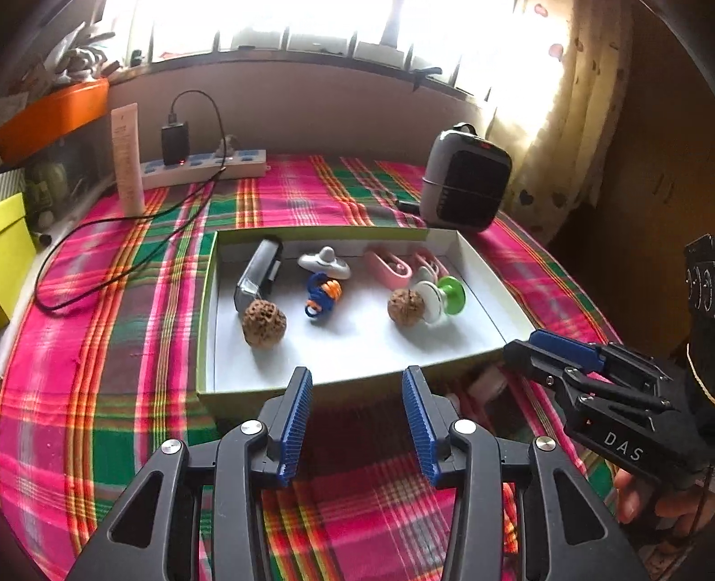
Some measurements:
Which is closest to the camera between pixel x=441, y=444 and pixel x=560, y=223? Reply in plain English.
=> Between pixel x=560, y=223 and pixel x=441, y=444, the nearer to the camera turns out to be pixel x=441, y=444.
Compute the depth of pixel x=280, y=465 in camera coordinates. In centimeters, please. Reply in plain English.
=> The distance from the camera to pixel x=280, y=465 is 6.6 cm.
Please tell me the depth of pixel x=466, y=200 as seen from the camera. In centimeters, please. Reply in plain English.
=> Along the camera's viewing axis, pixel x=466, y=200 is 32.2 cm out.
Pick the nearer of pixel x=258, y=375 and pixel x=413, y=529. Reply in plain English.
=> Between pixel x=413, y=529 and pixel x=258, y=375, the nearer to the camera turns out to be pixel x=413, y=529.
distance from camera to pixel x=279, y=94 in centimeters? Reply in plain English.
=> In camera coordinates, pixel x=279, y=94 has a depth of 43.1 cm.
